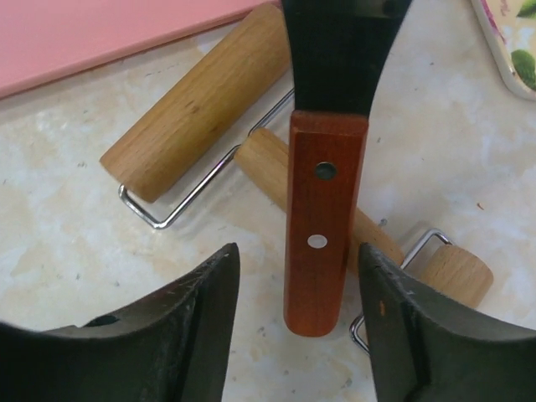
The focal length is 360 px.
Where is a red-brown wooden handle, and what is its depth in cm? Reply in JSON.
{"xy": [327, 134], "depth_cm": 10.1}
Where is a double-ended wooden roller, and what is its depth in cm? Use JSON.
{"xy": [182, 126], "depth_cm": 15.7}
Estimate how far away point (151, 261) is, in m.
0.178
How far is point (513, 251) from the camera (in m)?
0.199
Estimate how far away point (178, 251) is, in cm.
18.0
